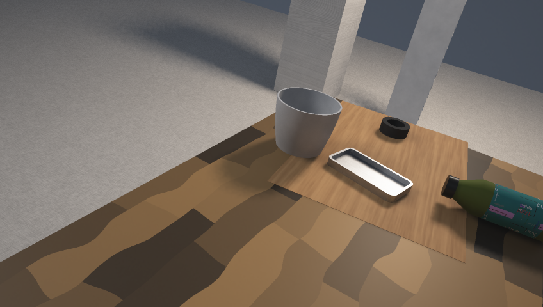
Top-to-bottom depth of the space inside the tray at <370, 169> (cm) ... 0.8 cm
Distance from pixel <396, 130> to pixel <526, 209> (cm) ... 25.0 cm
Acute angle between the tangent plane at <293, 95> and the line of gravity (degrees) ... 5 degrees
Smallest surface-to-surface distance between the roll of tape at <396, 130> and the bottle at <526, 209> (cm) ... 16.1 cm
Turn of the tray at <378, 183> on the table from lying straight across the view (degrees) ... 45 degrees
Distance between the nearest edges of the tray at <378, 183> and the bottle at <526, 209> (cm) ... 3.9 cm
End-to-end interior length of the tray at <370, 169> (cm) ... 10.5 cm
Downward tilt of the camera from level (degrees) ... 30 degrees
